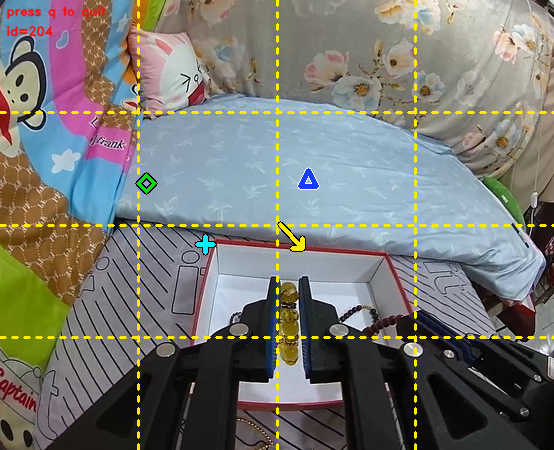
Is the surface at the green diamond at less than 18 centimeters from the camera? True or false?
false

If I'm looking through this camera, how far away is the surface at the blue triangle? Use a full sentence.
Looking through the camera, the surface at the blue triangle is about 49.1 centimeters away.

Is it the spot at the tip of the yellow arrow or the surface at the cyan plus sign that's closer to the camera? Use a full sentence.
Of the surface at the cyan plus sign and the spot at the tip of the yellow arrow, the one nearer the lens is the spot at the tip of the yellow arrow.

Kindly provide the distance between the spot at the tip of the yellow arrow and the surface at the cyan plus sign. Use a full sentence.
Between the spot at the tip of the yellow arrow and the surface at the cyan plus sign, the distance is 15.2 centimeters.

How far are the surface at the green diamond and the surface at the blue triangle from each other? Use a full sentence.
The real-world distance between the surface at the green diamond and the surface at the blue triangle is approximately 32.3 centimeters.

